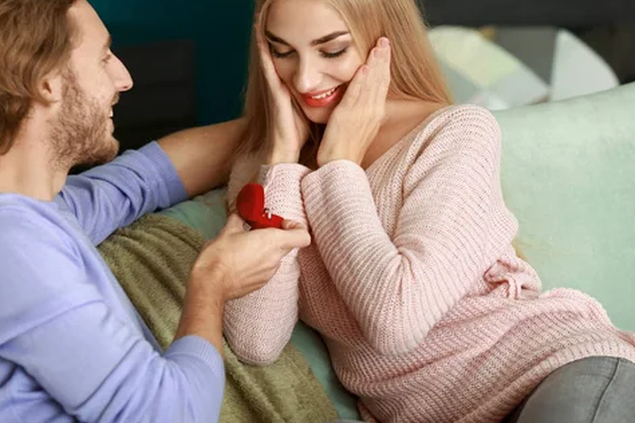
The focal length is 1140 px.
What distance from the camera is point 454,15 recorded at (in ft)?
11.2

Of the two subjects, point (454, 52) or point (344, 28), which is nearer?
point (344, 28)

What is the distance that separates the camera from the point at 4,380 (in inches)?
50.6

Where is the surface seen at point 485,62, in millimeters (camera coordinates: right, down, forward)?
(522, -464, 3538)

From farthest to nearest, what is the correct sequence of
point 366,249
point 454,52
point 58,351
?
point 454,52 → point 366,249 → point 58,351

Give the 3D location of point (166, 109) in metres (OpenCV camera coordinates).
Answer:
(-0.41, -0.28, 3.10)

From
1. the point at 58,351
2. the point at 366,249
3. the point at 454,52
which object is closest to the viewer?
the point at 58,351

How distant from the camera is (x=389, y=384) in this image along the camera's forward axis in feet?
5.62

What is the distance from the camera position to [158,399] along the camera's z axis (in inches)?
50.2

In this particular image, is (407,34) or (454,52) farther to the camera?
(454,52)

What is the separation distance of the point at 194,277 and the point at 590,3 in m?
2.44

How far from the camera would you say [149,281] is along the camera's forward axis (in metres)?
1.79

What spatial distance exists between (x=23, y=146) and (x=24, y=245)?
150 mm

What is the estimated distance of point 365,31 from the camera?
1749 millimetres

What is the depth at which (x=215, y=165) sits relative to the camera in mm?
1945

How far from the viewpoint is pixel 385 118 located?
5.99 feet

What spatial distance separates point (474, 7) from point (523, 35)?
26 cm

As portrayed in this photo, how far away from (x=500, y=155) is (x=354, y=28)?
34 centimetres

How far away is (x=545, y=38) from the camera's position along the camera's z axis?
3.62 meters

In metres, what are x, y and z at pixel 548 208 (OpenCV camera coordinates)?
(0.41, -0.01, 2.05)

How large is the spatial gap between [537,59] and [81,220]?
2.26 meters

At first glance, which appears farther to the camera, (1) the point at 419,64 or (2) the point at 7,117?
(1) the point at 419,64

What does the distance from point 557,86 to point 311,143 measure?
1.96 meters
